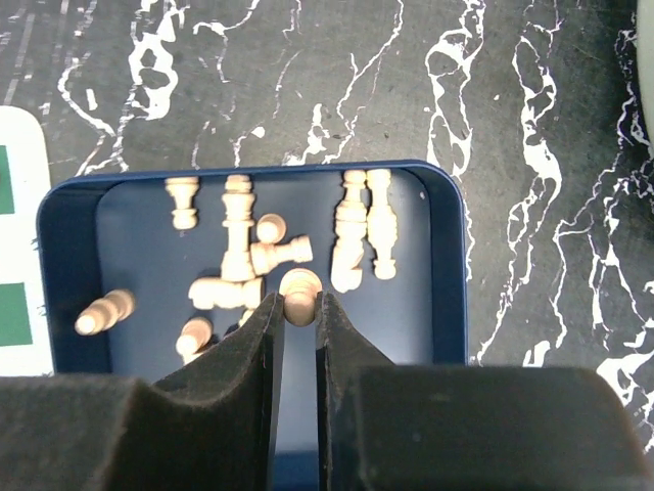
Taking depth into account, the point at (407,173) and the point at (202,149) are 11.2 centimetres apart.
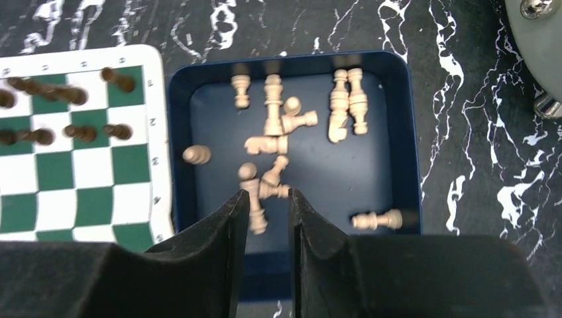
Taking depth into account, the point at (258,184) and the point at (480,50) are 24.3 centimetres apart.
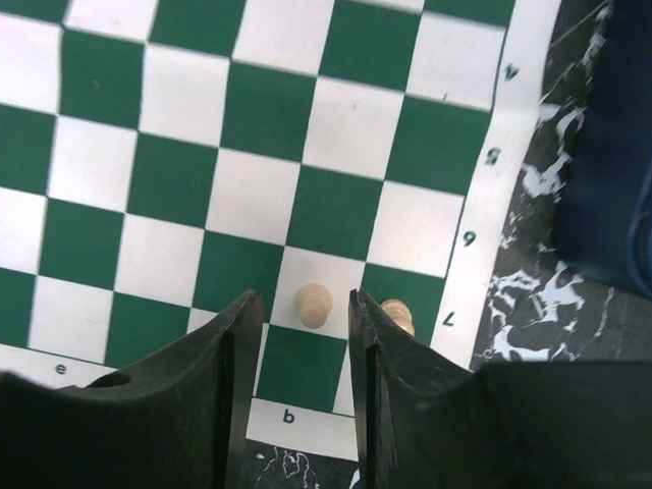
Taking depth into account, the point at (185,405) and the point at (635,301) are 20.8 centimetres apart.
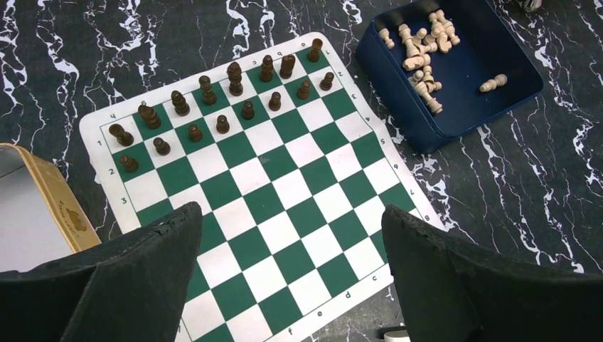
Taking depth into account, the point at (441,24) and the point at (48,64) are 52.6 centimetres apart.
